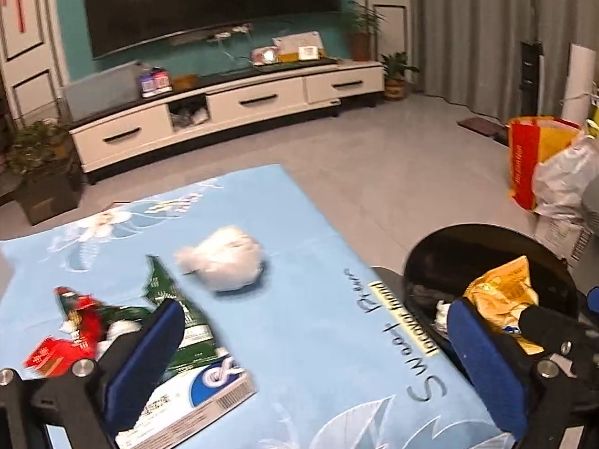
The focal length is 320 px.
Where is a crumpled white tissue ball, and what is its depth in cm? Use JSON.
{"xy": [223, 259], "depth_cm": 32.5}
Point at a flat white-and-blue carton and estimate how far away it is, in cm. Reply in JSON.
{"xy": [193, 403], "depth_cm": 21.7}
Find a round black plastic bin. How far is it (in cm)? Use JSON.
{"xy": [484, 241], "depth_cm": 40.9}
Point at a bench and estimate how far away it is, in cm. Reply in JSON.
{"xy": [306, 409], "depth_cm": 23.2}
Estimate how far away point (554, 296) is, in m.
0.311
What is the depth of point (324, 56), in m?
2.062
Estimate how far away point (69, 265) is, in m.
0.397
